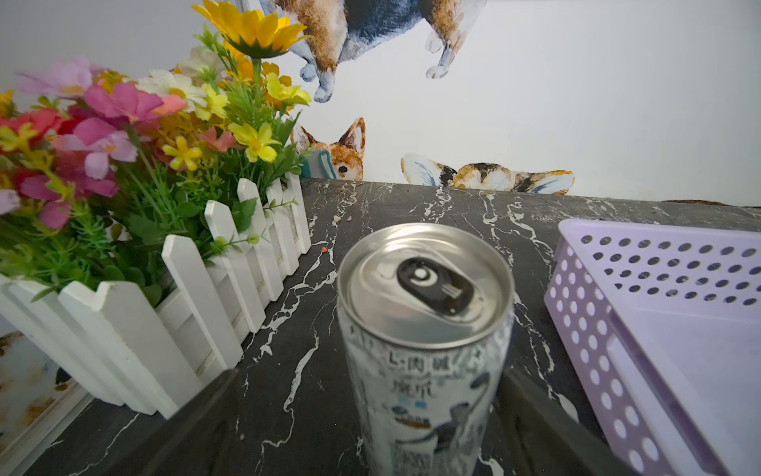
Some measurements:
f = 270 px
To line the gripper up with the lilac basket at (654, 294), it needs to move twenty-five centimetres right.
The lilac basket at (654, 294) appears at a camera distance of twenty-four centimetres.
